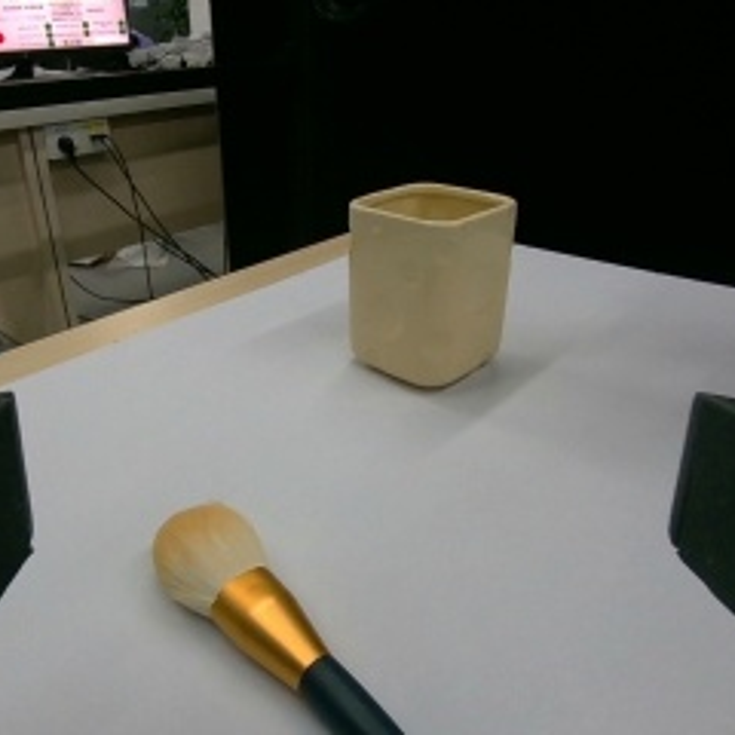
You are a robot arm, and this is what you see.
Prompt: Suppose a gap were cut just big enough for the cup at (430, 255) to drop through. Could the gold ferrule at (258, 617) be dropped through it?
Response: yes

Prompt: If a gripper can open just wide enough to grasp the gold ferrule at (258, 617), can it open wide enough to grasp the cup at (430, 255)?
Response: no

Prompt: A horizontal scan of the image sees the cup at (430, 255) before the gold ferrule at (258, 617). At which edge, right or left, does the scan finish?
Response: left

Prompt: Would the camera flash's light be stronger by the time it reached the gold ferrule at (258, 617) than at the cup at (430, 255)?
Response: yes

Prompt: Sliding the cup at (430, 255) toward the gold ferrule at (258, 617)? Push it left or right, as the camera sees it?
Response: left

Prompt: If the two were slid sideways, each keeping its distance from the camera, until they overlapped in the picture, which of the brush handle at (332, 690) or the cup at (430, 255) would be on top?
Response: the brush handle

